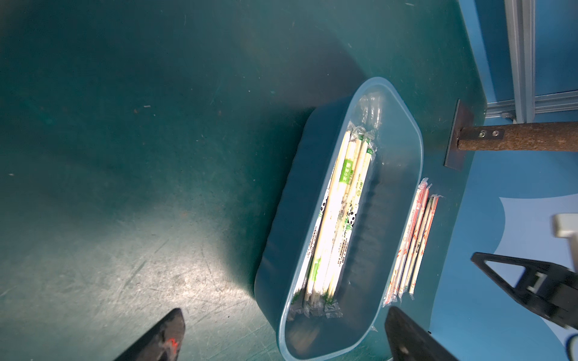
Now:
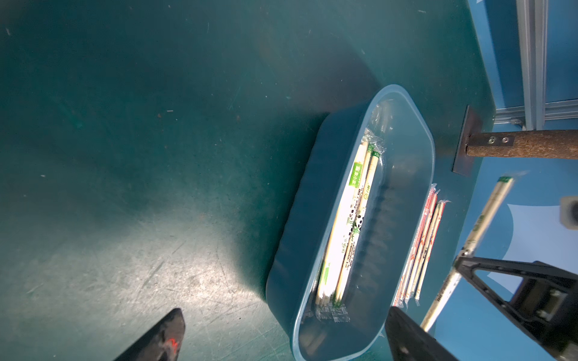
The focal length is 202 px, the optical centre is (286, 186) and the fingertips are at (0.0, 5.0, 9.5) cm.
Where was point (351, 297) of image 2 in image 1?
[343, 293]
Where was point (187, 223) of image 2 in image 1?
[169, 222]
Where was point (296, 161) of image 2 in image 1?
[282, 156]
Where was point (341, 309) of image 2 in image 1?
[334, 305]
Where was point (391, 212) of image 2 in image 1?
[382, 207]
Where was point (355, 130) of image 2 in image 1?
[339, 123]
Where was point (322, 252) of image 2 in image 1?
[308, 249]
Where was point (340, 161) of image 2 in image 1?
[325, 155]
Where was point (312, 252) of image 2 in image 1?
[296, 249]
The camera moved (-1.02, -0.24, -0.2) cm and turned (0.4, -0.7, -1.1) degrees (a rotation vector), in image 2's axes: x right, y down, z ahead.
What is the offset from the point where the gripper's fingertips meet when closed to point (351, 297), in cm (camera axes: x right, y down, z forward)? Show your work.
In image 1: (343, 293)
Lens distortion: small
Corrected for the turn = (343, 293) rotated by (-0.4, 0.7, 1.1) degrees = (344, 296)
Parallax in x = 344 − 351 = -7 px, too small to triangulate
Depth ≈ 27.9 cm
Right of the camera ≈ 9.0 cm
Down from the camera ≈ 14.3 cm
Offset = (right, down, depth) − fingertips = (9.0, 14.3, 27.9) − (0.0, 5.0, 9.5) = (9.0, 9.3, 18.4) cm
If I closed now, would that point be between the fingertips? no
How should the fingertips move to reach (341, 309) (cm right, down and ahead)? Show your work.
In image 1: (334, 305)
Lens distortion: small
Corrected for the turn = (334, 305) rotated by (-0.4, 0.7, 1.1) degrees = (334, 308)
Parallax in x = 334 − 341 = -7 px, too small to triangulate
Depth ≈ 27.1 cm
Right of the camera ≈ 7.5 cm
Down from the camera ≈ 15.4 cm
Offset = (right, down, depth) − fingertips = (7.5, 15.4, 27.1) − (0.0, 5.0, 9.5) = (7.5, 10.4, 17.6) cm
If I closed now, would that point be between the fingertips? no
